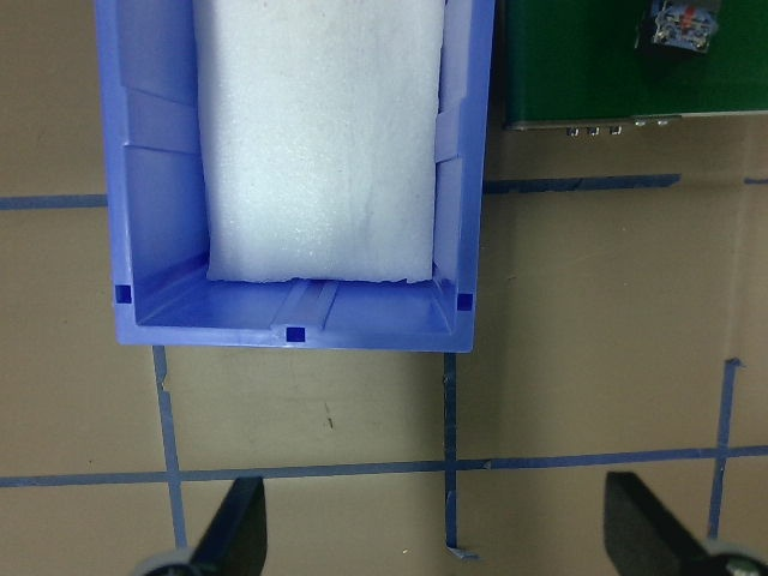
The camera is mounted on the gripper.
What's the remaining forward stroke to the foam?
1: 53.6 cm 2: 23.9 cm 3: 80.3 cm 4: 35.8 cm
2
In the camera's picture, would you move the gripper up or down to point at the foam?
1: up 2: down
1
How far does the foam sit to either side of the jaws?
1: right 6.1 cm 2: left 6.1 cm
2
